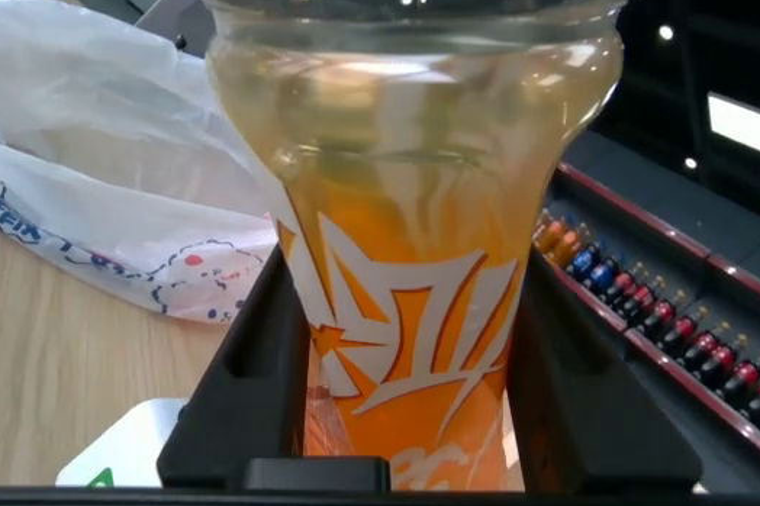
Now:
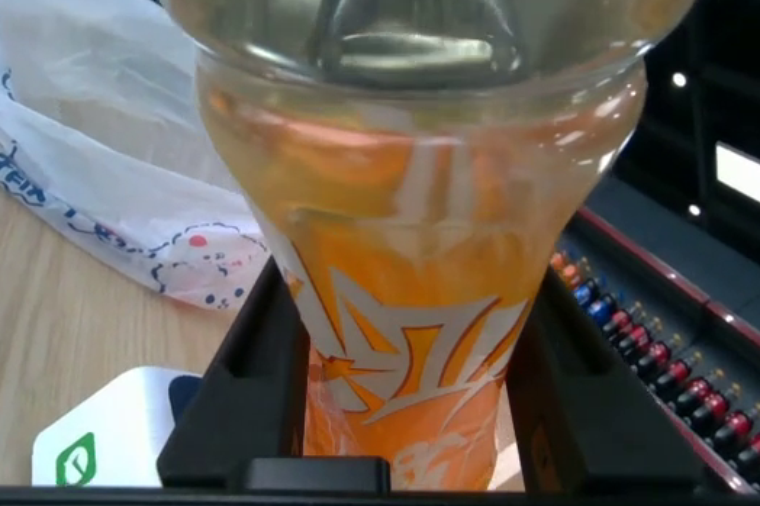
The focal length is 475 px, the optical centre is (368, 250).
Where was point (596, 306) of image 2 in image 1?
[599, 270]
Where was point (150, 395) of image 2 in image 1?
[162, 428]
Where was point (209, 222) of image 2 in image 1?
[203, 240]
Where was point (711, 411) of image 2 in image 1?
[719, 363]
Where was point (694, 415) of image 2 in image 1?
[702, 369]
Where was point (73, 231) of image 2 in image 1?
[71, 264]
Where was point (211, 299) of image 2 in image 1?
[213, 314]
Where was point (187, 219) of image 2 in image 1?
[181, 239]
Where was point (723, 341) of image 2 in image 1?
[727, 293]
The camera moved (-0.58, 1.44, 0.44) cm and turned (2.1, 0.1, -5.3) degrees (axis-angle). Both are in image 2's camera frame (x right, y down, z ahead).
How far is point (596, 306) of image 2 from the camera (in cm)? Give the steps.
In image 1: (599, 270)
Lens distortion: small
With the camera's turn undone = (599, 270) rotated by (-2.1, -0.1, 5.3) degrees = (595, 309)
Parallax in y = 309 - 306 = 3 px, too small to triangulate
Depth ~ 236.8 cm
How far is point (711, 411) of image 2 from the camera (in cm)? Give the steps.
In image 1: (719, 363)
Lens distortion: small
With the camera's turn undone = (719, 363) rotated by (-2.1, -0.1, 5.3) degrees = (709, 414)
Parallax in y = 414 - 411 = 3 px, too small to triangulate
Depth ~ 191.1 cm
